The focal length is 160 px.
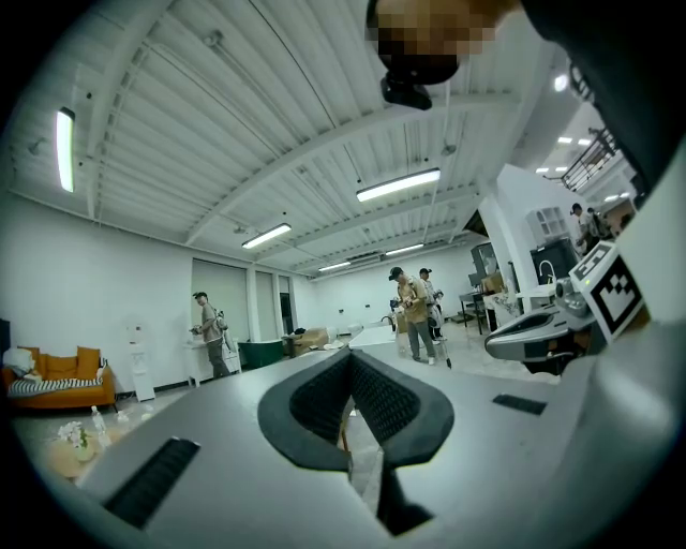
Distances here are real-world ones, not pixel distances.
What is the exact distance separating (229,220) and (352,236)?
271.5 centimetres

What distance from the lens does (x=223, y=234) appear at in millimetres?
2735

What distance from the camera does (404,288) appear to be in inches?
92.33

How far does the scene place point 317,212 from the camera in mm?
2807

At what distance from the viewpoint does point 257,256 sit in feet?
13.164

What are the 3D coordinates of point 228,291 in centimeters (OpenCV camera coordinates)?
(-283.6, 45.5, 338.0)

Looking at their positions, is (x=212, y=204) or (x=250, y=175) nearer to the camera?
(x=250, y=175)

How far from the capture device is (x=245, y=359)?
10.064ft

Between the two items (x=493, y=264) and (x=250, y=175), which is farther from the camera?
(x=493, y=264)

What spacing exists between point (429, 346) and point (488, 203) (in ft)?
9.527

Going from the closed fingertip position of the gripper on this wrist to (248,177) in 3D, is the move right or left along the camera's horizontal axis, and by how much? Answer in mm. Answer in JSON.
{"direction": "left", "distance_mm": 1253}

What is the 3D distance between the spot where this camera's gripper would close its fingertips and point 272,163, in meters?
2.125

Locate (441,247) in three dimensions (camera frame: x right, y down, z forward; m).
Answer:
(3.018, -0.807, 4.765)

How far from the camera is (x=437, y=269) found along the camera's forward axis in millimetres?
4907

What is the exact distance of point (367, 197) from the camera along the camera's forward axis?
208.4 cm

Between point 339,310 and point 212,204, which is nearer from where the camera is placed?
point 212,204

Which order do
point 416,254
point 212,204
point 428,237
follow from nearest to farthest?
point 212,204 < point 428,237 < point 416,254

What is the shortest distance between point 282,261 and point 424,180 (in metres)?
4.392

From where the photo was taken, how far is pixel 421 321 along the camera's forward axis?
2.302 meters

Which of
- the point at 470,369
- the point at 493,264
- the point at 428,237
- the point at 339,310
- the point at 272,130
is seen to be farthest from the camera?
the point at 339,310

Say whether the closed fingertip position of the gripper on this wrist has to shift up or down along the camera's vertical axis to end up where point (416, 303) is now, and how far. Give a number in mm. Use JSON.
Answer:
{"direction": "down", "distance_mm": 413}

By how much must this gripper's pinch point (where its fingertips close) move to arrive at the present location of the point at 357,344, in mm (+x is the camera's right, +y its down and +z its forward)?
(148, 1040, 2206)

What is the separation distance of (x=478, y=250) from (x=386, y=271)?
2773 mm

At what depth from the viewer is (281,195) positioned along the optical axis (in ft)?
7.143

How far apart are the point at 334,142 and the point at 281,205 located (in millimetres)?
1433

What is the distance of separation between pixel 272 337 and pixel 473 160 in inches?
237.00

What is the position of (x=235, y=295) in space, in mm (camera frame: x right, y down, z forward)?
(-2768, 576, 3537)
